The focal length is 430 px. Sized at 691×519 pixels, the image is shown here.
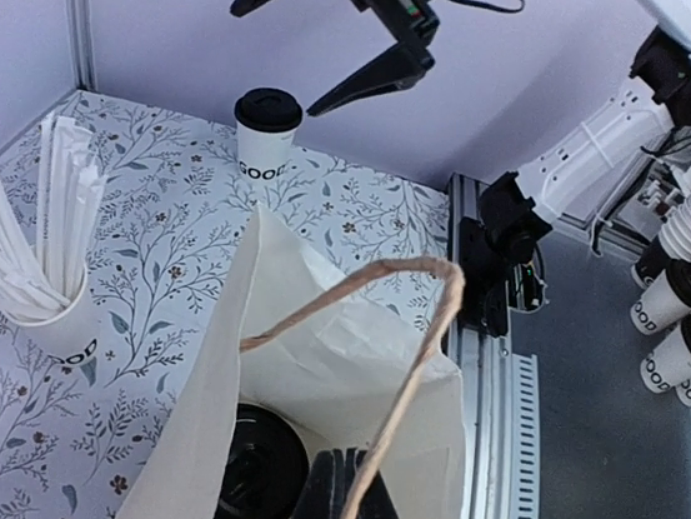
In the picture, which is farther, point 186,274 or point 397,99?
point 397,99

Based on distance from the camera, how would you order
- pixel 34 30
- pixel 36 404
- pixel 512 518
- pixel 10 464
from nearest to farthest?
1. pixel 10 464
2. pixel 36 404
3. pixel 512 518
4. pixel 34 30

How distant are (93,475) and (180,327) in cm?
18.1

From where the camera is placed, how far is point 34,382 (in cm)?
33.8

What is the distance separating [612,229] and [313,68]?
2.147 feet

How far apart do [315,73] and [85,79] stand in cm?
46.5

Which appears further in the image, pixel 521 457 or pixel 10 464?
pixel 521 457

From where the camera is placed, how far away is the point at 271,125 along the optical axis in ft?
1.64

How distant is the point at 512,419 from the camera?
443 mm

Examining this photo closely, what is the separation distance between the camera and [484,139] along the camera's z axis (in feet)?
2.19

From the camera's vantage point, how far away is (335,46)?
59.5cm

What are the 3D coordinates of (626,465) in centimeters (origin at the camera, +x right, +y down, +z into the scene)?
(36.4, 26.9, 42.6)

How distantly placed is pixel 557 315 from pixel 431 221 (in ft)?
0.77

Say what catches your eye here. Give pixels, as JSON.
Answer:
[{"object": "black-lidded cup", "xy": [255, 468]}]

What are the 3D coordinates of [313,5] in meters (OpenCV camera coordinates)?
(-0.047, -0.373, 0.550)

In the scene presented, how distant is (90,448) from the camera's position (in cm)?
32.0

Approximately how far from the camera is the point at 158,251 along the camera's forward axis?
1.560ft

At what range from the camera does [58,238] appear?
0.961 ft
